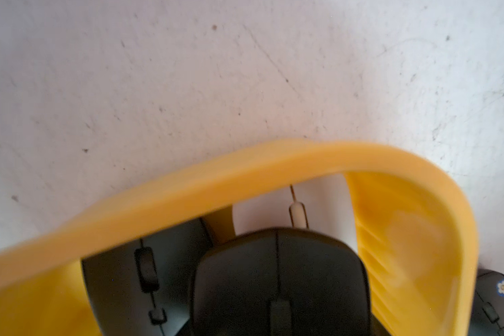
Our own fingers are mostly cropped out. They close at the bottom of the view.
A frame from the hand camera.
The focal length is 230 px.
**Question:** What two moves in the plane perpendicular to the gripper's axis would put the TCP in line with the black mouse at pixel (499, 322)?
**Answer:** The gripper should go 6.5 in right and 2.7 in down.

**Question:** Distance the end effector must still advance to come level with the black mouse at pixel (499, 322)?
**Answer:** 1.9 in or so.

